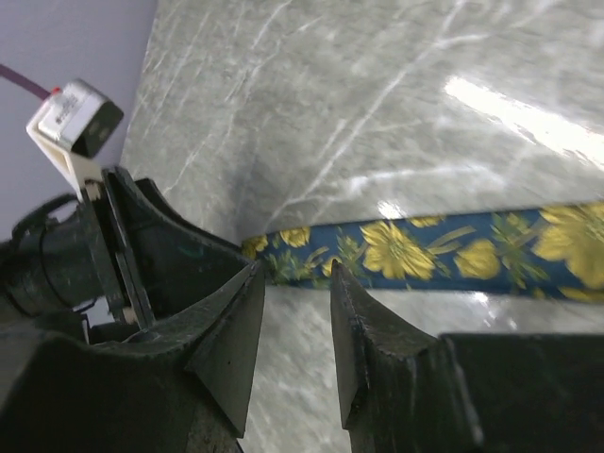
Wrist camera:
Q1. When you look at this photo, can you tell me which of the two, point (x=91, y=20) or point (x=63, y=263), is positioned farther away from the camera that took it?
A1. point (x=91, y=20)

Q2. When you look at this photo, can you tell me which of the two, point (x=194, y=191) or point (x=407, y=75), is positioned farther away from the camera that took it?
A2. point (x=194, y=191)

Q3. When you look at this photo, can you tell me which of the two, point (x=316, y=153) or point (x=226, y=138), is positioned farther away from the camera that took it?
A3. point (x=226, y=138)

Q4. What distance separates point (x=192, y=244) from the camera? Round it.
A4. 24 centimeters

Q5. I want to know how far point (x=407, y=75) is from point (x=192, y=244). Round it.
A5. 17 centimeters

